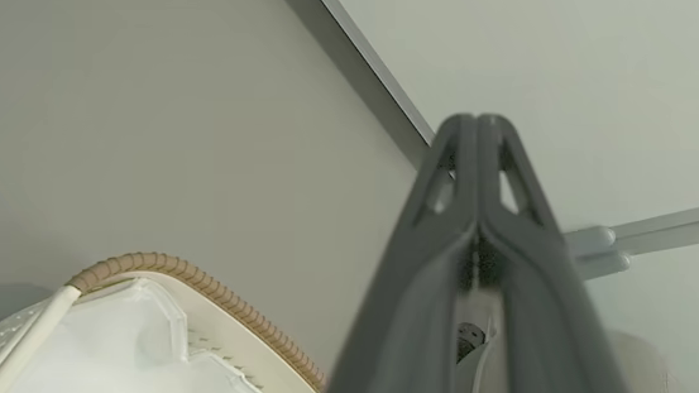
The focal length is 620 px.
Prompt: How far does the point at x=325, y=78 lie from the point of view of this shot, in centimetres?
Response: 89.7

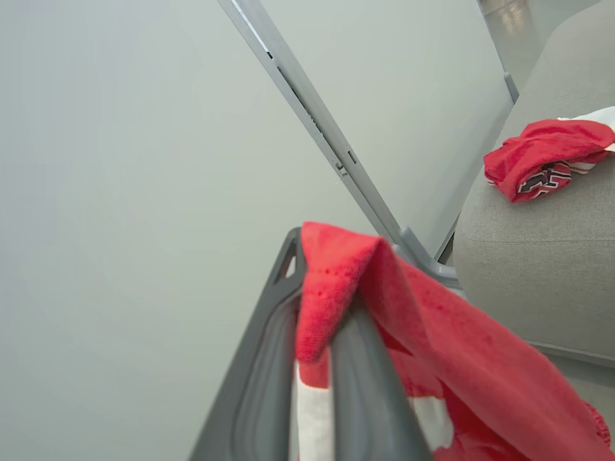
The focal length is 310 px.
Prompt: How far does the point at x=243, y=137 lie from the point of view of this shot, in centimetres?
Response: 64.0

